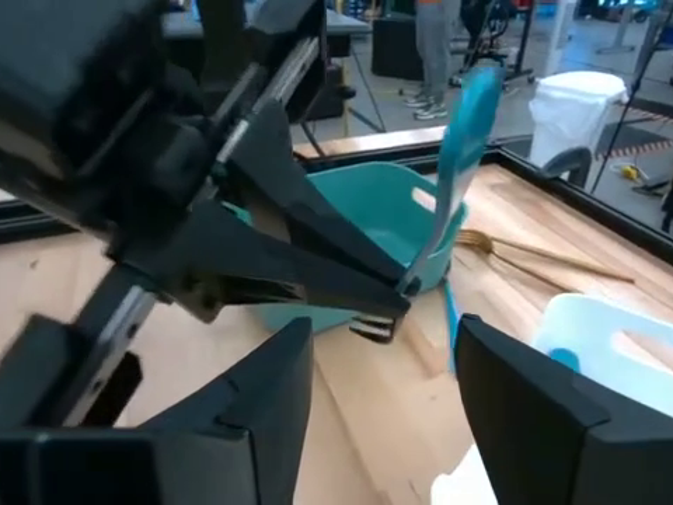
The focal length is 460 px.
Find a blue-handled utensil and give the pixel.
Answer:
[461,140]

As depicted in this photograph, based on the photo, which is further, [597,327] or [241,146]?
[597,327]

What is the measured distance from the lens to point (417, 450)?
0.288m

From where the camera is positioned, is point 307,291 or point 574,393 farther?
point 307,291

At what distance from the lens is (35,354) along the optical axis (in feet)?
0.404

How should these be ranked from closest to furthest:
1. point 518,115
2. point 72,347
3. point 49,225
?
point 72,347 → point 49,225 → point 518,115

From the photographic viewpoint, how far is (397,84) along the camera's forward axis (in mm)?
4419

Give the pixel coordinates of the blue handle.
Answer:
(452, 326)

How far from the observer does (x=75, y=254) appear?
0.482 meters

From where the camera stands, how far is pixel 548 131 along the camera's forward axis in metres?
2.173

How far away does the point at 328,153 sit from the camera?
727 millimetres

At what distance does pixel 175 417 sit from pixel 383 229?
0.447 metres

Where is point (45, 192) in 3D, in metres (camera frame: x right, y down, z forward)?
(-0.089, -0.018, 0.141)

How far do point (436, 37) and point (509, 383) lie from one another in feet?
14.024

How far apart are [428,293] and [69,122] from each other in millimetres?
357

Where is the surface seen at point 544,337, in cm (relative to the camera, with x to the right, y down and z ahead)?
(13.7, 5.6, 29.3)

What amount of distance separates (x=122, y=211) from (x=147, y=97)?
0.036 m

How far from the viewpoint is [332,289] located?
154 millimetres

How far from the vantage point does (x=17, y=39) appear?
0.099 metres
